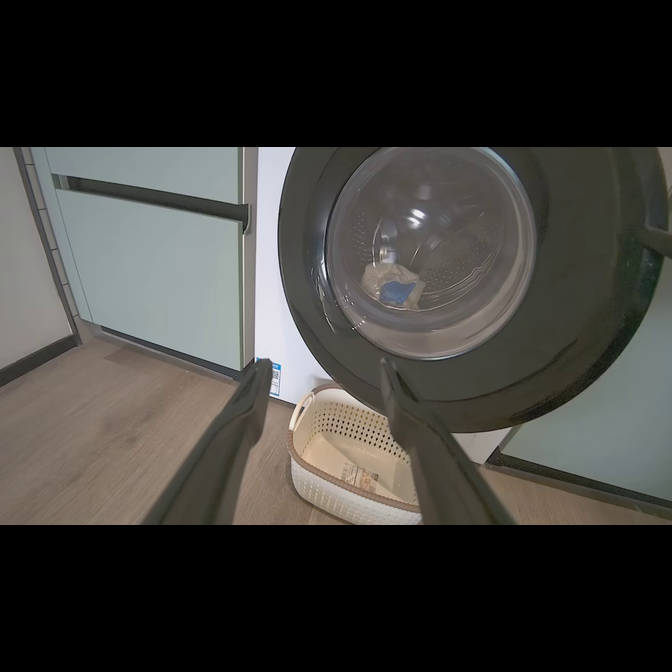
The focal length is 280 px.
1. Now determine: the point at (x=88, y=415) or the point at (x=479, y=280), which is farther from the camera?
The point at (x=88, y=415) is farther.
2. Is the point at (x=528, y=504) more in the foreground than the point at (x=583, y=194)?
No.
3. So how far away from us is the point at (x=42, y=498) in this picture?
Its depth is about 51 centimeters.
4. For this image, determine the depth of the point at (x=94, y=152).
51 centimeters, roughly.
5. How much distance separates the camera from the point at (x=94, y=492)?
Maybe 53 centimeters.
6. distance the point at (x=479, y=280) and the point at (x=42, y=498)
The distance is about 91 centimeters.
